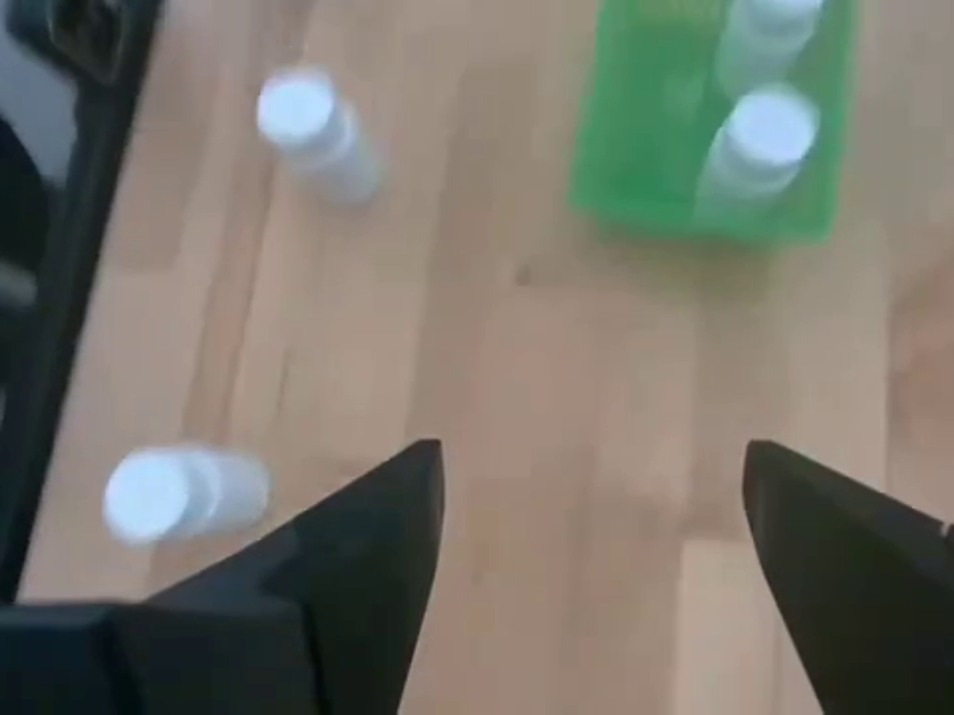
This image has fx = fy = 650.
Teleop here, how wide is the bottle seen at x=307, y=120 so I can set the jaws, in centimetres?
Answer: Edge to edge, the bottle seen at x=307, y=120 spans 4.0 cm.
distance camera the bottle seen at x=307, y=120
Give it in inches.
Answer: Seen from the camera, the bottle seen at x=307, y=120 lies at a depth of 11.3 in.
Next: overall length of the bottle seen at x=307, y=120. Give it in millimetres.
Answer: Lengthwise, the bottle seen at x=307, y=120 comes in at around 77 mm.
